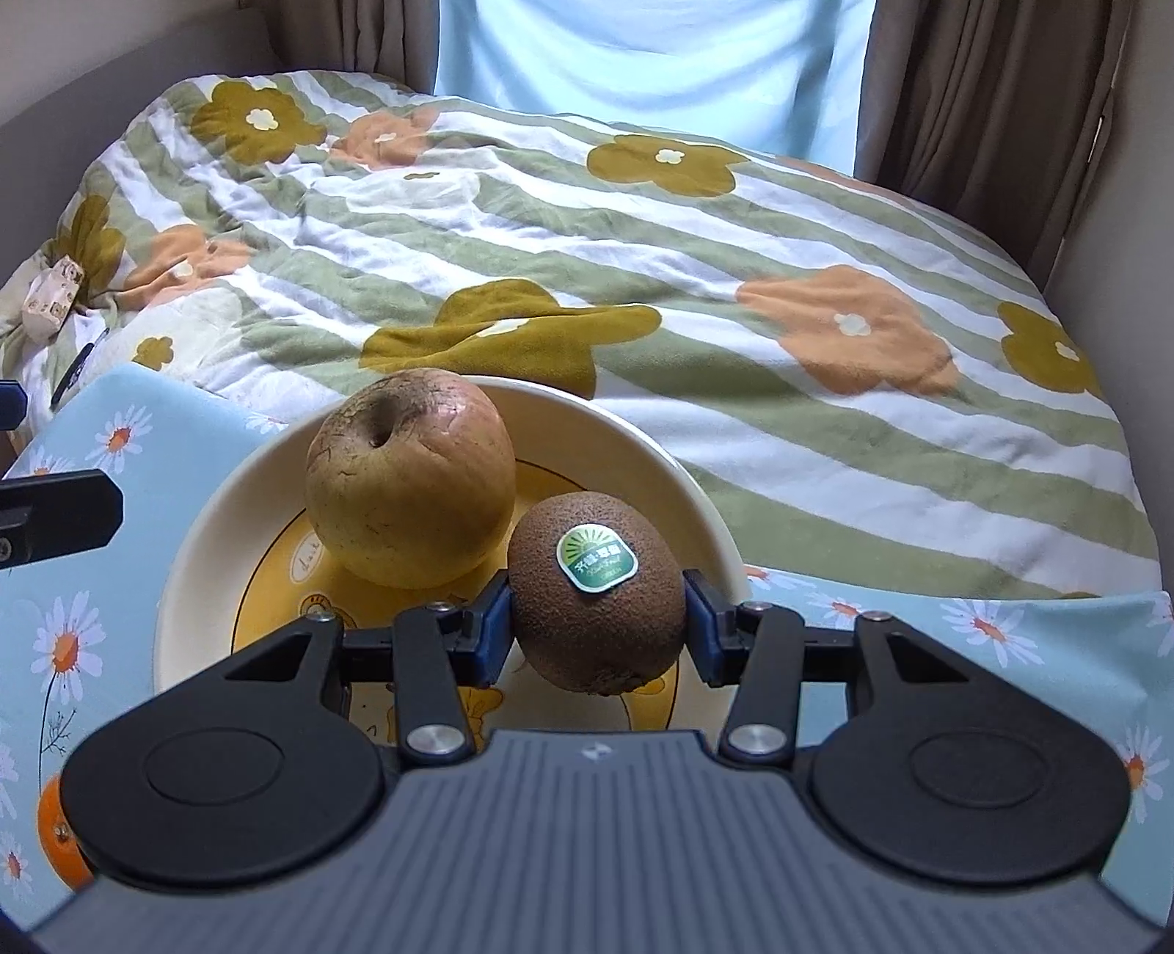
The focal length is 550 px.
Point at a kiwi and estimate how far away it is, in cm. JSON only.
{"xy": [596, 613], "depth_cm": 11.6}
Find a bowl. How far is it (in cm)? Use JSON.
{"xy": [191, 573], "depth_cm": 15.6}
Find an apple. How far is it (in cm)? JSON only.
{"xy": [409, 478], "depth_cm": 14.8}
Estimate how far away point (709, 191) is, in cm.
79.2
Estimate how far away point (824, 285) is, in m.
0.654
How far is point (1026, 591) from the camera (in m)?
0.366
